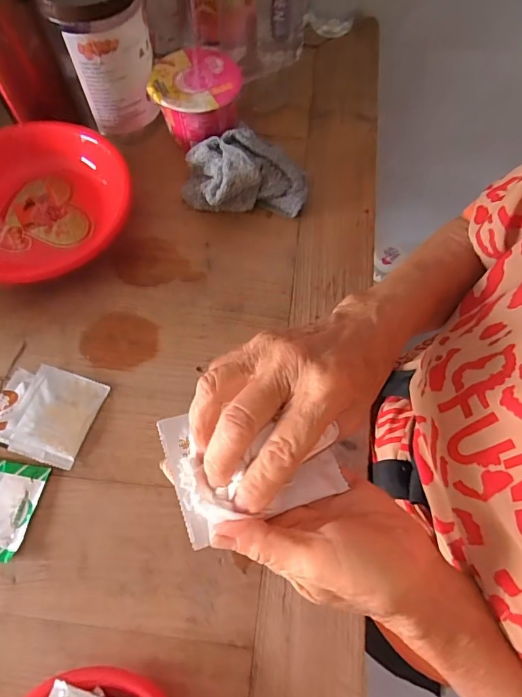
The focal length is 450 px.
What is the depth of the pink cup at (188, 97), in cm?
50.6
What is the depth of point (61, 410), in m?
0.39
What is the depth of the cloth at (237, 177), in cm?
48.1
